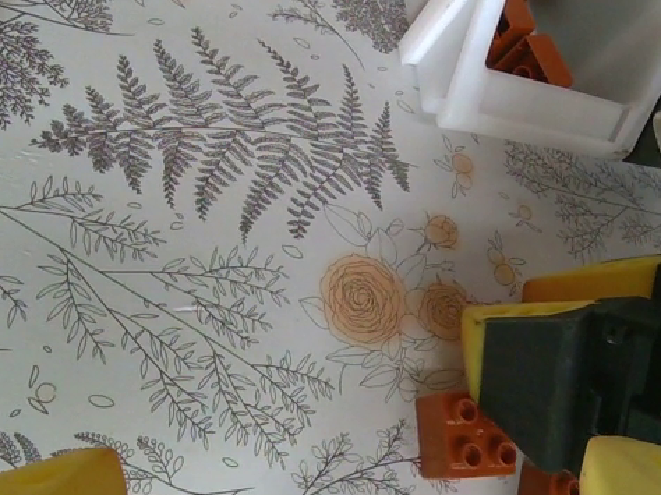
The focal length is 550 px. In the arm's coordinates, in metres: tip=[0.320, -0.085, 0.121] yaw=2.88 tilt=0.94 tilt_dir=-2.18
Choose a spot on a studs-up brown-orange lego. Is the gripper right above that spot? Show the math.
Studs-up brown-orange lego: pixel (463, 445)
Where the gripper would land: (218, 489)
Offset right in the image ≈ 0.084 m
Offset up in the image ≈ 0.015 m
Image right, in the arm's axes = (cos(yaw), sin(yaw)) = (cos(2.88), sin(2.88)) = (-0.966, 0.259)
Image up, in the arm's axes = (-sin(yaw), cos(yaw)) = (-0.259, -0.966)
Move = offset right · image right + offset up · image up = 0.084 · (-0.966, 0.259) + 0.015 · (-0.259, -0.966) = (-0.085, 0.007) m
New position = tip + move = (0.320, -0.085) + (-0.085, 0.007) = (0.235, -0.078) m
Distance to move = √((-0.085)² + 0.007²) = 0.085 m
Lined up (within 0.02 m)? 0.085 ≥ 0.02, so no
